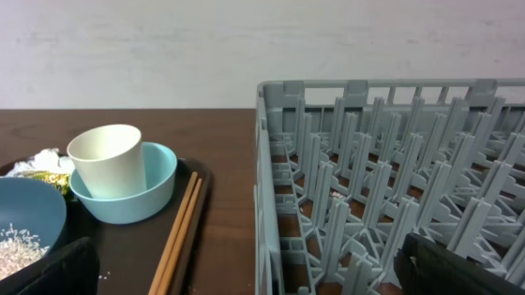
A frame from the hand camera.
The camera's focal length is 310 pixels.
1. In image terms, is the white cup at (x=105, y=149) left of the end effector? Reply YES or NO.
YES
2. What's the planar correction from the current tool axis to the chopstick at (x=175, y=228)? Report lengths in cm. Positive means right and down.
(-7.4, 14.1)
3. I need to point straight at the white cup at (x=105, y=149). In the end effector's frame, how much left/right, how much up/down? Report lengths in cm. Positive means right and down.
(-15.8, 7.1)
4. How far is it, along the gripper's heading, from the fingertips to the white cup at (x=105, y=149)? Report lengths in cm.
24.3
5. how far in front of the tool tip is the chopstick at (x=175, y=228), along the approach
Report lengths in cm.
19.2
